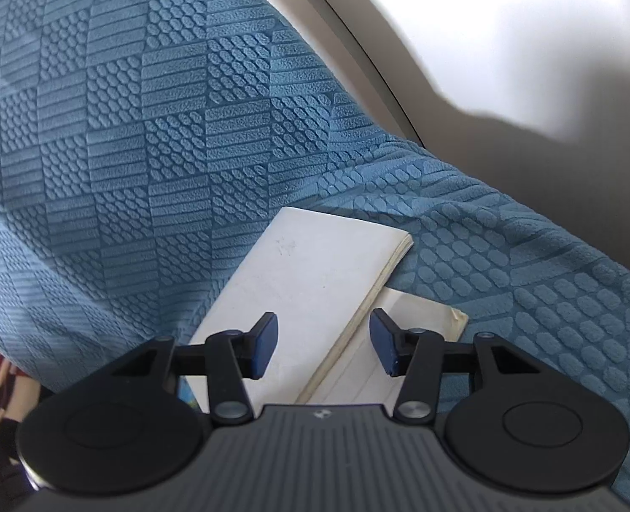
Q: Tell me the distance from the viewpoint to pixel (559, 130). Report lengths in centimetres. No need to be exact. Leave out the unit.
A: 18
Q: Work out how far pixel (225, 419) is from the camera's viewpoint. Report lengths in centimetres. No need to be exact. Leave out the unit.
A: 5
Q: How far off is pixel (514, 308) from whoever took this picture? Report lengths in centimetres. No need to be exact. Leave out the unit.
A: 14
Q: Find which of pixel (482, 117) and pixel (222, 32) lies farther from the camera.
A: pixel (482, 117)
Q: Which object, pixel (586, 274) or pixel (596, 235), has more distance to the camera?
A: pixel (596, 235)
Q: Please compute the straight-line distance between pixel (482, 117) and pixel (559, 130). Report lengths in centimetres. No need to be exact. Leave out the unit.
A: 9
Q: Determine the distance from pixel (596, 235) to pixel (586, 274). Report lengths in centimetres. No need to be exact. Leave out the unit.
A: 18
